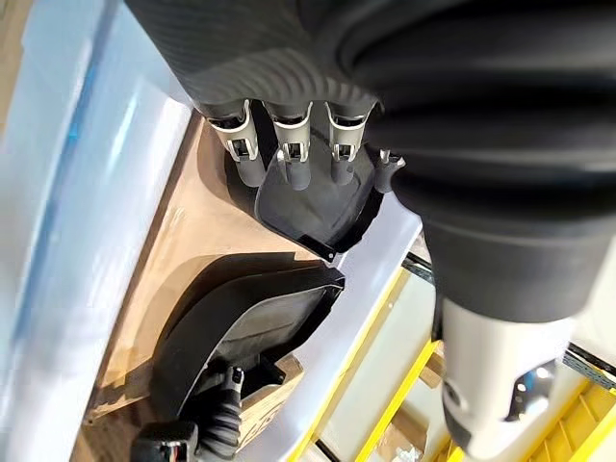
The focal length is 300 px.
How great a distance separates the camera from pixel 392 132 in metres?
0.060

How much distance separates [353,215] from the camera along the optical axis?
460 mm

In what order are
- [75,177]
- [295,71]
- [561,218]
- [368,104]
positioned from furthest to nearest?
[75,177], [368,104], [295,71], [561,218]

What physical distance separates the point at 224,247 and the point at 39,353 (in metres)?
0.160

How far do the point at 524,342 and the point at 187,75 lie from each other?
10.5 centimetres

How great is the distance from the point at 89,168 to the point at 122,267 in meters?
0.056

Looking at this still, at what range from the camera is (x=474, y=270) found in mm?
58

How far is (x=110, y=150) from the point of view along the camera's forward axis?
14.1 centimetres

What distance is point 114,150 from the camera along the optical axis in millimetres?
142

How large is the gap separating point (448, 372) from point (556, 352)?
0.077 ft

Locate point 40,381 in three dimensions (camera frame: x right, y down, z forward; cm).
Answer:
(-15.5, 7.6, 17.0)

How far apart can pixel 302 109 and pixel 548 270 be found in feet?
0.349

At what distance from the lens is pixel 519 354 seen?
61 mm

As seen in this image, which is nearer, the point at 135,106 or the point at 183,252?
the point at 135,106

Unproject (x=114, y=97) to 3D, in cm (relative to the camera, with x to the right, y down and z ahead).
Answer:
(-8.9, -6.6, 13.3)

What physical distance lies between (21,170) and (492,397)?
0.671 ft

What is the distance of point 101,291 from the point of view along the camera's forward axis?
0.168 meters

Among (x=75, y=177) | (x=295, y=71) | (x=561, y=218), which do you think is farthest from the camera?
(x=75, y=177)

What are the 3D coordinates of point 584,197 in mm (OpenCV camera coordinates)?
(41, -8, 46)

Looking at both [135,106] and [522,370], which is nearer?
[522,370]

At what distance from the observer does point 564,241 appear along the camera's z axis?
4.8cm

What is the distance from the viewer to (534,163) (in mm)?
45

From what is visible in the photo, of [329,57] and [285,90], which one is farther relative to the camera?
[285,90]
